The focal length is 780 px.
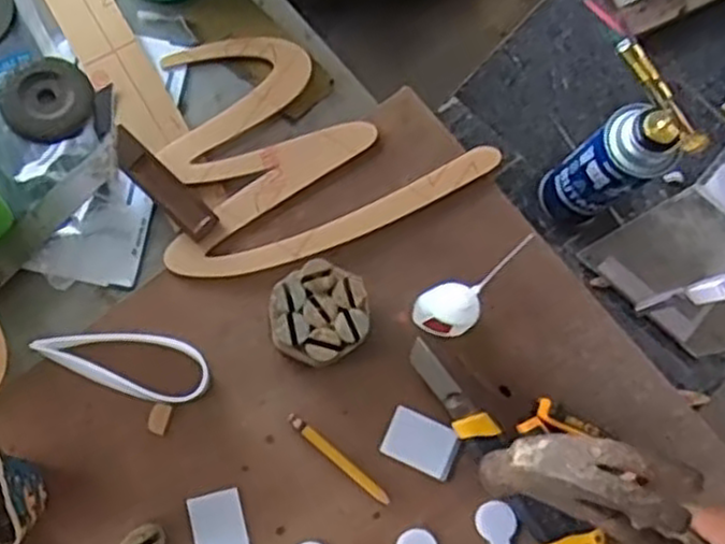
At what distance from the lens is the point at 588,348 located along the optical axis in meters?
0.64

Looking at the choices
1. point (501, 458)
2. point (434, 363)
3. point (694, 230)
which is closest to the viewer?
point (501, 458)

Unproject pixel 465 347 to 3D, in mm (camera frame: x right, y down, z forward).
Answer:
(78, 59, 621)

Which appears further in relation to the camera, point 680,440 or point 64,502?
point 680,440

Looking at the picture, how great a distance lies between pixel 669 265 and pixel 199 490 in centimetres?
47.7

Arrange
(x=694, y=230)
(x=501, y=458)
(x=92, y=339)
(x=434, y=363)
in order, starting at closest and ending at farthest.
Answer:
(x=501, y=458), (x=92, y=339), (x=434, y=363), (x=694, y=230)

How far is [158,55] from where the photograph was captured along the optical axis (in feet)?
2.17

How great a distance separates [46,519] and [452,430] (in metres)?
0.31

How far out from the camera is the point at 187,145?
63.4 cm

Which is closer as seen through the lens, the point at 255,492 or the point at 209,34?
the point at 255,492

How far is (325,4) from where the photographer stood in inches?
55.92

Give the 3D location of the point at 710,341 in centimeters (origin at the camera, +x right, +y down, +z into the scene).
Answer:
(33.9, 6.9, 82.2)

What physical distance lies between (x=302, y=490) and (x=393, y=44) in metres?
1.10

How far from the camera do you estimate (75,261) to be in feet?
2.00

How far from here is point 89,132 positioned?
2.091ft

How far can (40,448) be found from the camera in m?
0.57

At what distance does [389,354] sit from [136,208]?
9.34 inches

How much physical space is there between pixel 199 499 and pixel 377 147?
0.31 m

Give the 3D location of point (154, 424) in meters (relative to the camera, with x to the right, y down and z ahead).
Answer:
(-0.159, 0.116, 0.580)

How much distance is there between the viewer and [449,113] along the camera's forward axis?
0.88m

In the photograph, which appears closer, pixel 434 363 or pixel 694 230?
pixel 434 363

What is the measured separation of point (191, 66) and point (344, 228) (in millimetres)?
197

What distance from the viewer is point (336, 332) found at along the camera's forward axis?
1.865 ft
